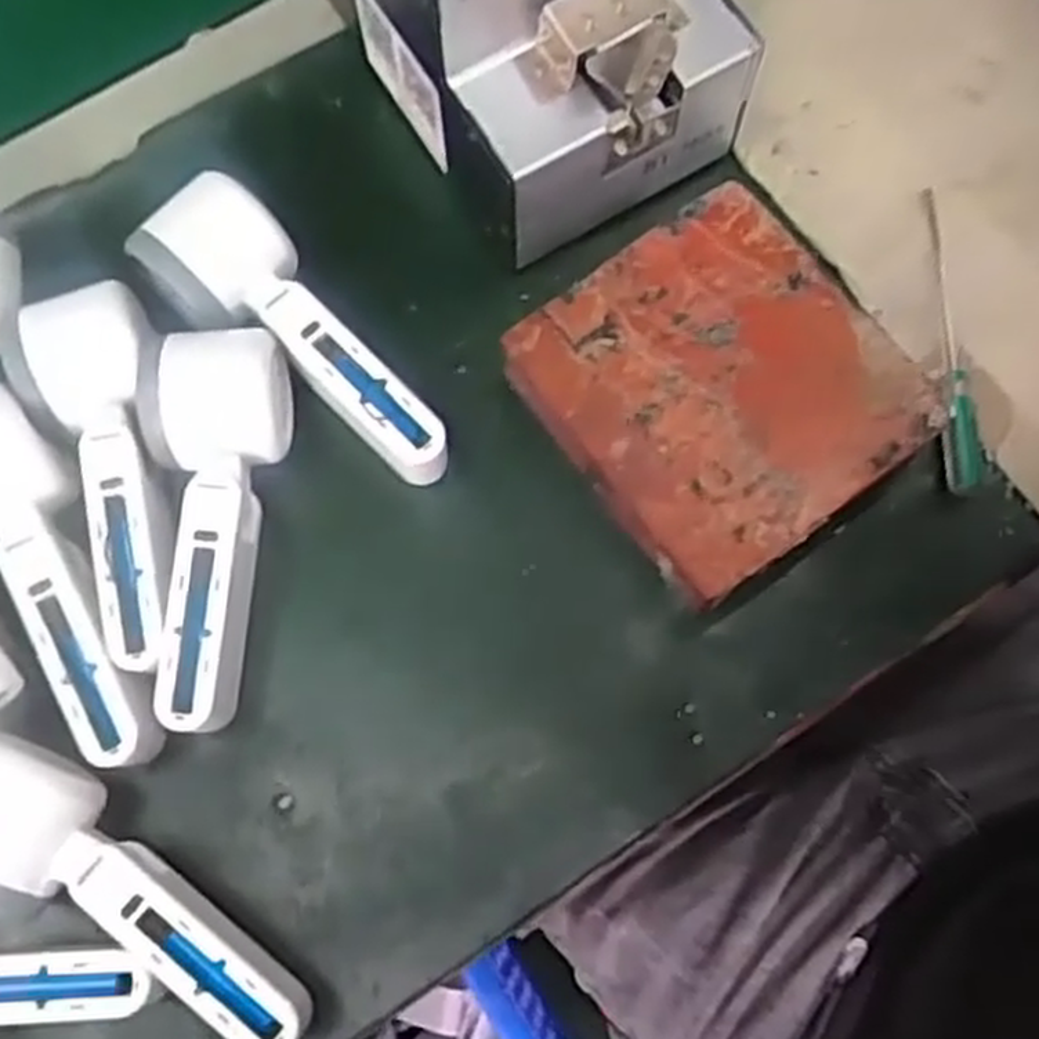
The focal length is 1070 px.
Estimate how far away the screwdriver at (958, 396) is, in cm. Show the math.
Opposite edges: (931, 189), (969, 492)
Actual size across the view ≈ 13.9 cm
Size in pixels = √((969 - 931)² + (492 - 189)²) = 305 px
Distance from the camera = focal length · actual size / size in pixels = 1070 · 13.9 / 305 = 48.8 cm
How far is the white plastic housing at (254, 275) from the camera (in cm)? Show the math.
Opposite edges: (170, 197), (426, 485)
Actual size across the view ≈ 16.8 cm
Size in pixels = √((426 - 170)² + (485 - 197)²) = 385 px
Distance from the camera = focal length · actual size / size in pixels = 1070 · 16.8 / 385 = 46.7 cm
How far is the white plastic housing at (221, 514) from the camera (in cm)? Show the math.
Opposite edges: (224, 329), (218, 730)
Actual size across the view ≈ 16.8 cm
Size in pixels = √((224 - 218)² + (730 - 329)²) = 401 px
Distance from the camera = focal length · actual size / size in pixels = 1070 · 16.8 / 401 = 44.8 cm
